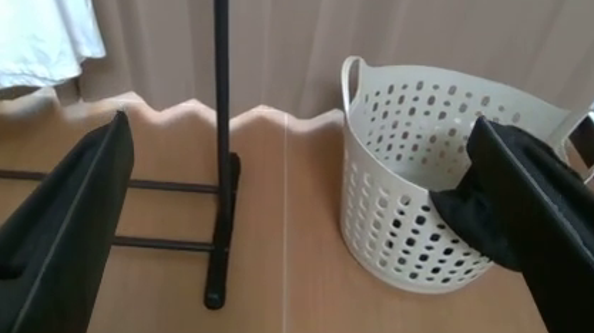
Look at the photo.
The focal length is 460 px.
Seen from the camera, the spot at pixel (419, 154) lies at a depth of one hundred eleven centimetres.
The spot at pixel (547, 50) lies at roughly one hundred sixteen centimetres from the camera.
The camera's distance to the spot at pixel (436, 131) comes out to one hundred seven centimetres.
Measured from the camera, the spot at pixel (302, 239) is one hundred three centimetres away.
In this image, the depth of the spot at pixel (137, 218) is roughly one hundred one centimetres.
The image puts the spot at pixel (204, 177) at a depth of one hundred twelve centimetres.
